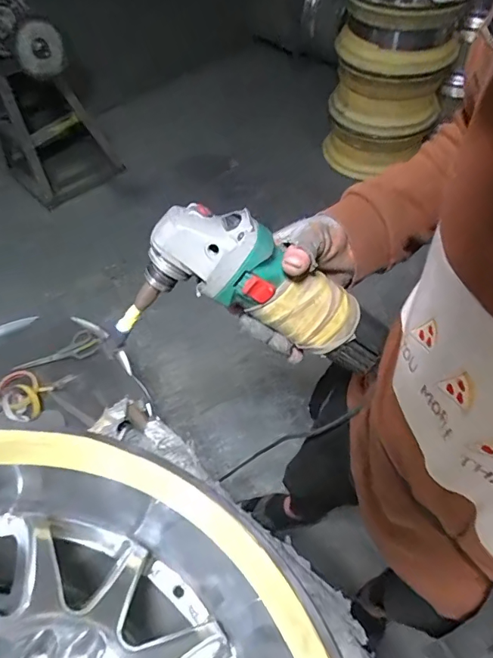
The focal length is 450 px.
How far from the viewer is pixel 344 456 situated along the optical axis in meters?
0.68

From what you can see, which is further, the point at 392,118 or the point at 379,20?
the point at 392,118

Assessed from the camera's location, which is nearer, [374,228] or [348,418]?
[374,228]

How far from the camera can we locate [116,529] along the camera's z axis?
50.9 centimetres

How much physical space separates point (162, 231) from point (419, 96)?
1550mm

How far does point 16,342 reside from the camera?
1034 millimetres

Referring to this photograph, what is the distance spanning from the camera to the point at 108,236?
1.83 m

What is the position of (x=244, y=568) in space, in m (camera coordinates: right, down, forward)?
(-0.002, 0.247, 0.461)

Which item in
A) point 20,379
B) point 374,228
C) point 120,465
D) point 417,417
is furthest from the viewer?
point 20,379

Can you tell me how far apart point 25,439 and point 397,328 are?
14.58 inches

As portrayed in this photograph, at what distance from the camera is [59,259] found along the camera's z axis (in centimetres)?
175.8

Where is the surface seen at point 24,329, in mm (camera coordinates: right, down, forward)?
(-515, 1, 1039)

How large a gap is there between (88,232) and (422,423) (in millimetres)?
1702

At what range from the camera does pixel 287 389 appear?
134.1 centimetres

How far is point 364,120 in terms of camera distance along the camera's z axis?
5.399ft

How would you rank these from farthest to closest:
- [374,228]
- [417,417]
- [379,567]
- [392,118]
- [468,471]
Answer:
[392,118]
[379,567]
[374,228]
[417,417]
[468,471]

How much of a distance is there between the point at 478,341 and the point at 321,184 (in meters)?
1.69

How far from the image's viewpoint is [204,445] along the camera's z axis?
4.115ft

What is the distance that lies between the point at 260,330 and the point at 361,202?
0.16 m

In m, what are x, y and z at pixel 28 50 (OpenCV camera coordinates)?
(-0.587, -0.750, 1.204)

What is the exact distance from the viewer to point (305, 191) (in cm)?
179.3

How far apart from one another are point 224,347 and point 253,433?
28.7 centimetres
